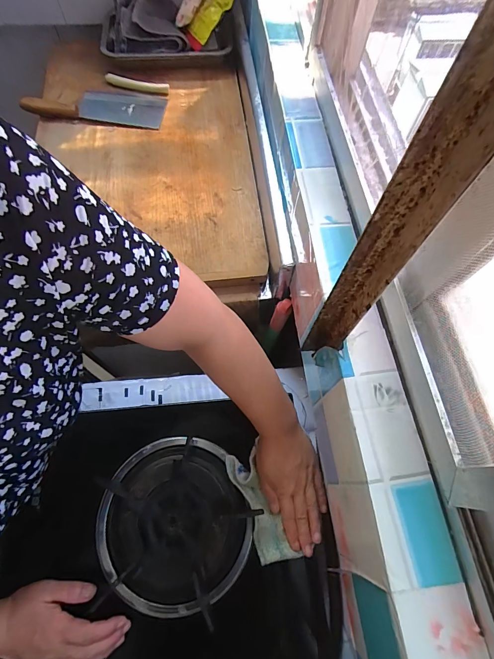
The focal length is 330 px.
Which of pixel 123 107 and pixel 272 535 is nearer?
pixel 272 535

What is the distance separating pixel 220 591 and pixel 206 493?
11.7 cm

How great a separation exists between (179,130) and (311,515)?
30.12 inches

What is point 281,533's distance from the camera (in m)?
0.452

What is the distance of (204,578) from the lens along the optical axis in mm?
411

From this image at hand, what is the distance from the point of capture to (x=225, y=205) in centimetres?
63.8

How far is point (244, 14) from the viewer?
730 mm

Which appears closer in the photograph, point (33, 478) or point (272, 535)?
point (33, 478)

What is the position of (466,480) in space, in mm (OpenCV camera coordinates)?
(166, 114, 250)

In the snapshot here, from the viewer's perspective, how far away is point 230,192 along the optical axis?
0.648 metres

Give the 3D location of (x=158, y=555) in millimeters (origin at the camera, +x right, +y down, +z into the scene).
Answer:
(-114, 291, 424)

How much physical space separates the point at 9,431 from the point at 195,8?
963 mm

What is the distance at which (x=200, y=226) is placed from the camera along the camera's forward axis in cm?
61.5

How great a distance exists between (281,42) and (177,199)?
32.2 centimetres

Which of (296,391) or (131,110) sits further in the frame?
(131,110)

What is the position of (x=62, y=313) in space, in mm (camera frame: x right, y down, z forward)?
(-138, -12, 248)

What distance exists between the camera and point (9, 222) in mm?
190

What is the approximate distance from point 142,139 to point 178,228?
24.8 cm

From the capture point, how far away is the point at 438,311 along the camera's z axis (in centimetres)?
29.8

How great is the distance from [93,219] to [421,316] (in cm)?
28.8

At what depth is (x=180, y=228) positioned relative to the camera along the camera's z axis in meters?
0.613

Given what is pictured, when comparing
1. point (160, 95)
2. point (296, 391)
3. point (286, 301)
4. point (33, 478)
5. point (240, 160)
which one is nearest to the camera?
point (33, 478)

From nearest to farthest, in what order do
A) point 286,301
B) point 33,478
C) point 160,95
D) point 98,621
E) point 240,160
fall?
point 33,478 → point 98,621 → point 286,301 → point 240,160 → point 160,95
